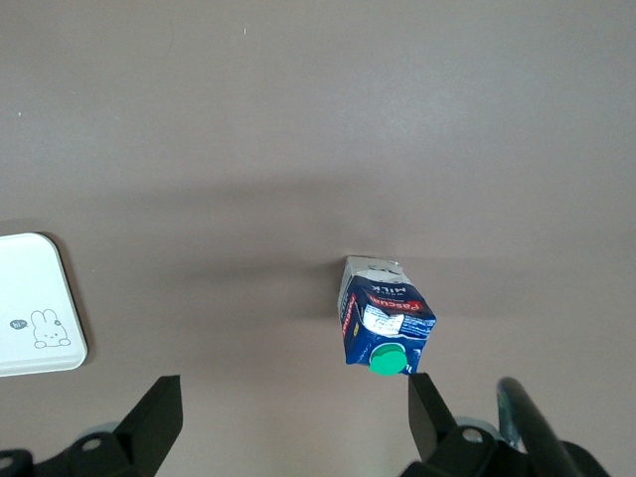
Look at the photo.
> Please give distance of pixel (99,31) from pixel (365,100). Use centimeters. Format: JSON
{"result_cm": 34.8}
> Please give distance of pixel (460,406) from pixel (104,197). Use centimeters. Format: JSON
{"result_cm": 60.8}
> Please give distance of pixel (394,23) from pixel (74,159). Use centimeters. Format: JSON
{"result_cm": 45.9}
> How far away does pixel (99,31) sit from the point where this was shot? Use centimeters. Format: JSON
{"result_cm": 48.3}
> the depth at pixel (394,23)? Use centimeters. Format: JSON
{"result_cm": 46.1}
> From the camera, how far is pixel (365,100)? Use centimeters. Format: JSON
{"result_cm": 48.5}
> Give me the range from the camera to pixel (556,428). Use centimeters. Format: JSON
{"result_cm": 58.7}
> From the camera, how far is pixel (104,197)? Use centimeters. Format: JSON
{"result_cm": 53.6}
